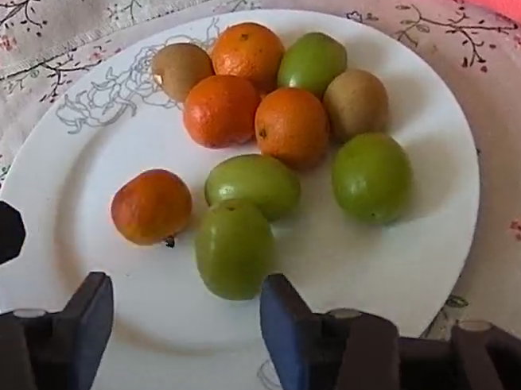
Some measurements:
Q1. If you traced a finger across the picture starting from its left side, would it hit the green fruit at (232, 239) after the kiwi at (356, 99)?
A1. no

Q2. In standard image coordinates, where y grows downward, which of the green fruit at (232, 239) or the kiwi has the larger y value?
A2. the green fruit

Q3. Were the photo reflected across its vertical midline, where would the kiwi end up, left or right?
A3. left

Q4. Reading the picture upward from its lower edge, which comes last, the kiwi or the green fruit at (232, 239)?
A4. the kiwi

